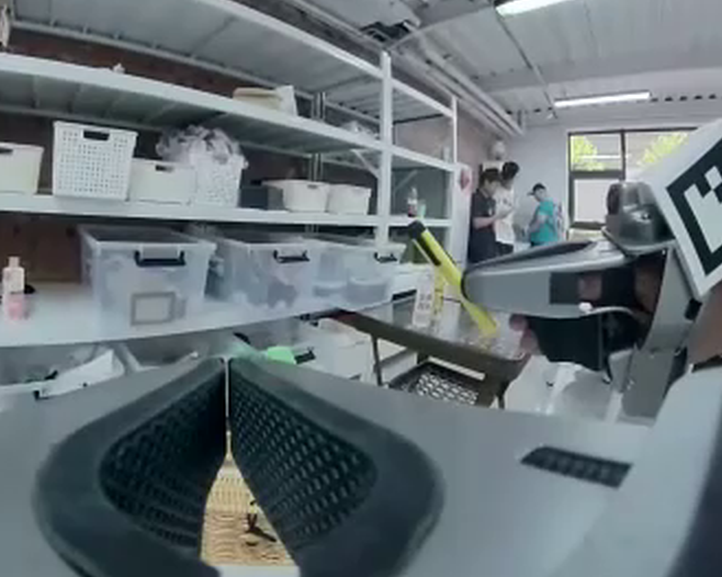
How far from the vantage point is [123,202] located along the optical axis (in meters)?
0.817

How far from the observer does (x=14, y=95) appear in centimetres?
61.4

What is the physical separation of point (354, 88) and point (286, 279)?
143.7 centimetres

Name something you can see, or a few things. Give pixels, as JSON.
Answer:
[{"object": "knife", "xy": [453, 292]}]

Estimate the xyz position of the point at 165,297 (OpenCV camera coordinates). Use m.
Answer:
(-0.637, 0.056, 0.989)

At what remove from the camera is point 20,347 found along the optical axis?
2.502ft

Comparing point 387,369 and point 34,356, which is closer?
point 34,356

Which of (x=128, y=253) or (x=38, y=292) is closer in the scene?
(x=128, y=253)

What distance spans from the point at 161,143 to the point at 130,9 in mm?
618

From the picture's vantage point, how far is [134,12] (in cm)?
81.3

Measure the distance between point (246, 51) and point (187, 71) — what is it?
0.385 meters

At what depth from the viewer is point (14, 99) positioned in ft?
2.131

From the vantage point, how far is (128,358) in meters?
0.980

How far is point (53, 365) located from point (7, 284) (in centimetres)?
40.0

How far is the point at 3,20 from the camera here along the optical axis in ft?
1.728

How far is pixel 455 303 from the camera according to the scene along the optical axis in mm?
1720

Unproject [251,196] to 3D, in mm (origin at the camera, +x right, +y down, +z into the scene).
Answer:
(-433, -371, 1265)

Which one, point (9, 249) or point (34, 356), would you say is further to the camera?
point (9, 249)
